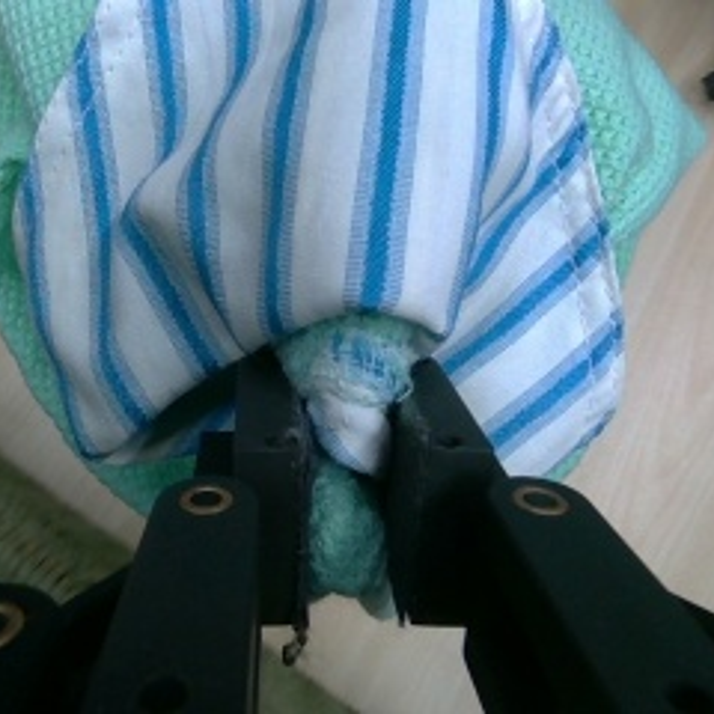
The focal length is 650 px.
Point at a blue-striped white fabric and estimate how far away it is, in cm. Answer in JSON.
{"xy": [313, 159], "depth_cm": 7.8}
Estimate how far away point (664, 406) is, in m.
0.292
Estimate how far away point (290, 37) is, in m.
0.085
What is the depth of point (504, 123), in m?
0.083
